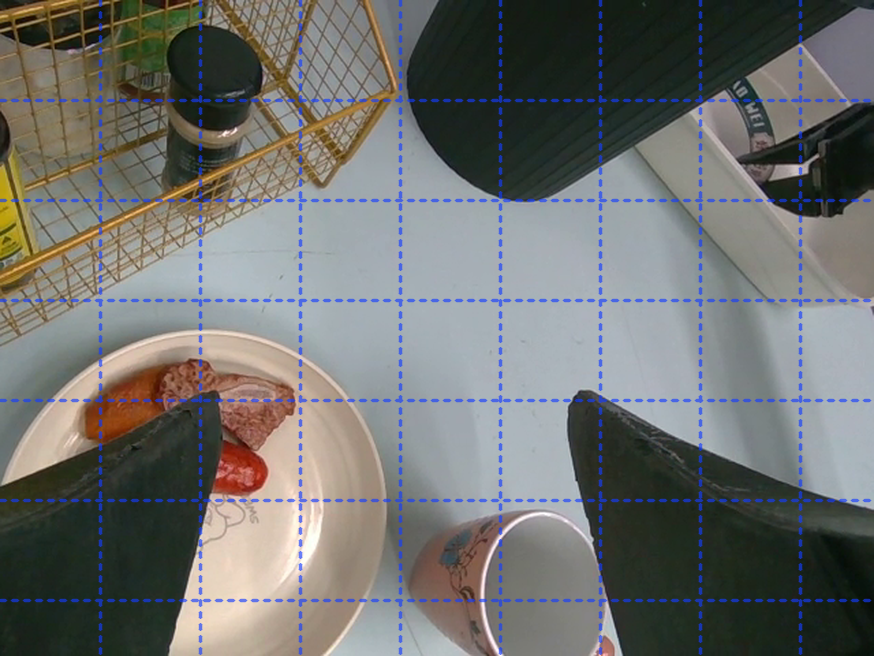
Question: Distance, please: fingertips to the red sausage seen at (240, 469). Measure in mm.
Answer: approx. 200 mm

